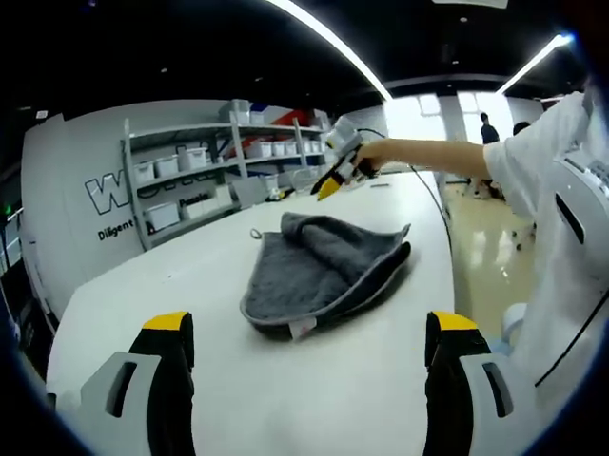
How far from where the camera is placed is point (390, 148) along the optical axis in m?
0.387

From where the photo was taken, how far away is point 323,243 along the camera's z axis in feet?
1.173

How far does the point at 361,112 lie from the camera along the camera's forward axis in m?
5.451

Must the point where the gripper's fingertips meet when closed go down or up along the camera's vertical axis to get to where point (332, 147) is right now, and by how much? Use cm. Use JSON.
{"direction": "up", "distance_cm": 23.1}

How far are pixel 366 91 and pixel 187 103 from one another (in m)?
4.369

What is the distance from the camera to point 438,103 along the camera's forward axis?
411.7 cm

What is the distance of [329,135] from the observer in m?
0.421

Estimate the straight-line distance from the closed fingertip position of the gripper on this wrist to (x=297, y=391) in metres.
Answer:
0.099

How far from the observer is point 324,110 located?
17.373 ft

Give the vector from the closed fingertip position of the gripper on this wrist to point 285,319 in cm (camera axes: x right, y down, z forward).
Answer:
(-2.2, 5.0, 7.8)

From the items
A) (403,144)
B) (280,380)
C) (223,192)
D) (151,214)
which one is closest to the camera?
(280,380)

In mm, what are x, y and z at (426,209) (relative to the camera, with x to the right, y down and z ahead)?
(369, -55, 553)

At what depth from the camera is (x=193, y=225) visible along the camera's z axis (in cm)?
250.1

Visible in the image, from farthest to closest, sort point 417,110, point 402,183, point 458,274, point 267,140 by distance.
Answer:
point 417,110 → point 267,140 → point 458,274 → point 402,183

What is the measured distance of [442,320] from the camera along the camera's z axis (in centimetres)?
7.8

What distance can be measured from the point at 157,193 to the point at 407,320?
290.2 centimetres

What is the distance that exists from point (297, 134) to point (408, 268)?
3794 millimetres

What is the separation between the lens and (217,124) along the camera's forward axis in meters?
2.223

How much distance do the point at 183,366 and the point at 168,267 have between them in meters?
0.610

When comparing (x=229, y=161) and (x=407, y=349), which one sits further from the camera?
(x=229, y=161)

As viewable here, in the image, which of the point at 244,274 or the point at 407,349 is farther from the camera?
the point at 244,274

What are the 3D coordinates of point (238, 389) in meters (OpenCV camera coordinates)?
(-0.069, 0.159, 0.141)

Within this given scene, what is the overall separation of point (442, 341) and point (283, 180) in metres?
3.562

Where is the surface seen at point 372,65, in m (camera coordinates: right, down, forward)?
(1.408, -3.574, 3.215)

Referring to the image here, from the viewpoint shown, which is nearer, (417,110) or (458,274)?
(458,274)

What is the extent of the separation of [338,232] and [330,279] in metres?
0.142

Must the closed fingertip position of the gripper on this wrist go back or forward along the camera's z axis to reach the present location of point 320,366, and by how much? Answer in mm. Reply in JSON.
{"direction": "forward", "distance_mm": 39}
